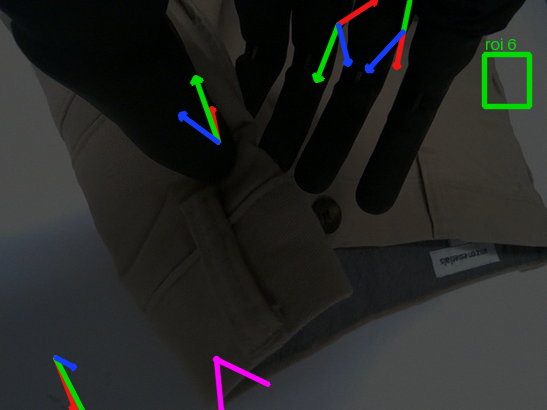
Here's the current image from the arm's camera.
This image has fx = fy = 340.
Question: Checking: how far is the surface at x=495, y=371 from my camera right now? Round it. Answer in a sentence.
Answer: In this image, the depth of the surface at x=495, y=371 is roughly 21 centimeters.

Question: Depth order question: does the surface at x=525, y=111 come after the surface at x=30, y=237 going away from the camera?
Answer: yep

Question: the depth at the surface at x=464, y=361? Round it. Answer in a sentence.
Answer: The scene depth at the surface at x=464, y=361 is 20 centimeters.

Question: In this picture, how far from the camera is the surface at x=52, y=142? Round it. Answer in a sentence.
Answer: The z-distance from the camera to the surface at x=52, y=142 is 15 centimeters.

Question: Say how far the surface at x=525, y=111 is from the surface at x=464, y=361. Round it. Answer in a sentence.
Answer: The real-world distance between the surface at x=525, y=111 and the surface at x=464, y=361 is approximately 31 centimeters.

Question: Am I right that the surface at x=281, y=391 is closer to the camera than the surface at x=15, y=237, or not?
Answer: nope

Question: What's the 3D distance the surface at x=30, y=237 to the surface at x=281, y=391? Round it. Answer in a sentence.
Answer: The distance of the surface at x=30, y=237 from the surface at x=281, y=391 is about 13 centimeters.

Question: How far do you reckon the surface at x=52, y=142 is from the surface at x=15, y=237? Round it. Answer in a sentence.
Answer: The distance from the surface at x=52, y=142 to the surface at x=15, y=237 is 4 centimeters.

